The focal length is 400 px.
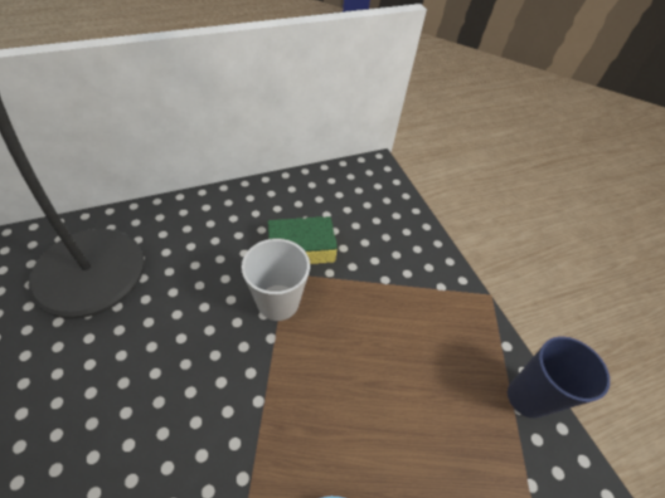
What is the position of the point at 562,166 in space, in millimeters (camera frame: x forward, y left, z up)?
(2300, -1279, 459)

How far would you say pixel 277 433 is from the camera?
49.9 centimetres

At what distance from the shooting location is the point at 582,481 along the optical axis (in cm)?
49.9

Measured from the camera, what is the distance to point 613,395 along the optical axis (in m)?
1.50

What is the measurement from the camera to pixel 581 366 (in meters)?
0.50

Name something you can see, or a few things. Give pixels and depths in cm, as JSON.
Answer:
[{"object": "sponge", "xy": [307, 237], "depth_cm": 65.0}, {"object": "cup", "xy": [566, 371], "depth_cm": 52.0}]

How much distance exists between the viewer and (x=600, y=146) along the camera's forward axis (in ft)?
8.02

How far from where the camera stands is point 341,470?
0.48m

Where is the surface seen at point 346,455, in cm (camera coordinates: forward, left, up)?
(49.0, -1.7, -25.9)

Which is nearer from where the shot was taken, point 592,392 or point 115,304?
point 592,392

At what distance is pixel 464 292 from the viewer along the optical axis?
656 millimetres

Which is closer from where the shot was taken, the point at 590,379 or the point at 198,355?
the point at 590,379

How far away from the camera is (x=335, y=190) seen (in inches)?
30.67

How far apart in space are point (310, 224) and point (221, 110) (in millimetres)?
239

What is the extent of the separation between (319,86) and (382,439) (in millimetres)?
564

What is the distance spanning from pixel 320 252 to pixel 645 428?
1507 millimetres

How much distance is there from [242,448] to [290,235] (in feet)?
1.05
